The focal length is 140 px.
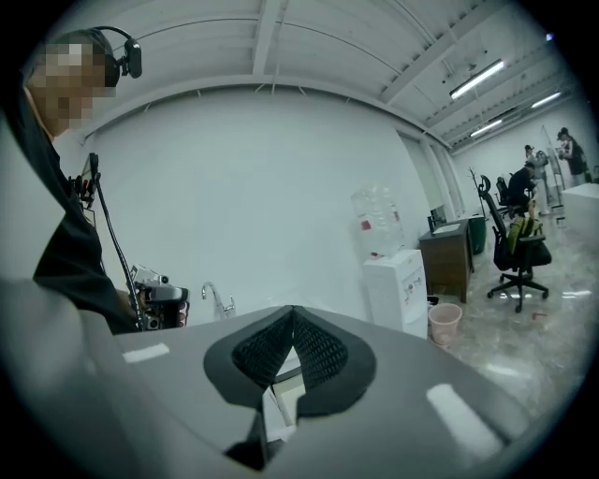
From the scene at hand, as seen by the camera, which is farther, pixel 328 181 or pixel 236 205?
pixel 328 181

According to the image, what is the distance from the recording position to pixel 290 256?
97.3 centimetres

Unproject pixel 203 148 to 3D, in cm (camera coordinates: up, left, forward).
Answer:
(68.0, 71.9, 87.8)

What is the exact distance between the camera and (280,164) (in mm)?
1046

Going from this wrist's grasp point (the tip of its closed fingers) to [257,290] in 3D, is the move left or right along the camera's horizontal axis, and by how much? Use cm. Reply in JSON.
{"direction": "left", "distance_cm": 24.4}

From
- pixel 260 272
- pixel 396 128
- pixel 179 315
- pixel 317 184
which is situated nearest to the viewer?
pixel 179 315

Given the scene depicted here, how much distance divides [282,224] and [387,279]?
77.9 centimetres

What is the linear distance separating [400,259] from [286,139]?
1265 mm

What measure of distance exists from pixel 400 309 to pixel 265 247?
3.090ft

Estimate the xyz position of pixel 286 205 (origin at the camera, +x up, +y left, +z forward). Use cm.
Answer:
(22.1, 6.7, 101.6)

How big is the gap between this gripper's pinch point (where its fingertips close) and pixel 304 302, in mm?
958

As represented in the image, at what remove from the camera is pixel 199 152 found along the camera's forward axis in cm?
86.6

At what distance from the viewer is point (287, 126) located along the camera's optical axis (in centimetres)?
112.3

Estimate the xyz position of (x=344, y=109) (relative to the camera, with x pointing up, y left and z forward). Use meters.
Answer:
(1.654, -0.644, 1.432)

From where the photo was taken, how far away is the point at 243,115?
1.010 metres

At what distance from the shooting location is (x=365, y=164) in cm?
134.5

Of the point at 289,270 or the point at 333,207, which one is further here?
the point at 333,207

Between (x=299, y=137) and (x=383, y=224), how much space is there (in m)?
1.038

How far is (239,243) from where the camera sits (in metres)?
0.883

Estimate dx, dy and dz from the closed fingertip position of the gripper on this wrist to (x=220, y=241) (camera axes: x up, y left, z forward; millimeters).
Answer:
(12, 481, 741)

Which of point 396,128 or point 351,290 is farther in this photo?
point 396,128

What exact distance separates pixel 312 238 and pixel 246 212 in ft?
1.648

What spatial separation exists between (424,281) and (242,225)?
4.242 feet

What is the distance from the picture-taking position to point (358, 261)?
114.4 centimetres

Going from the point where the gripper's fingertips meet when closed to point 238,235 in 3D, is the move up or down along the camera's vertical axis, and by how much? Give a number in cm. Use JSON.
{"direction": "up", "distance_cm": 5.4}

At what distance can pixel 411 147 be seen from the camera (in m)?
2.199

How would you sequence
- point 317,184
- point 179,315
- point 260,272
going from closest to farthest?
point 179,315 → point 260,272 → point 317,184
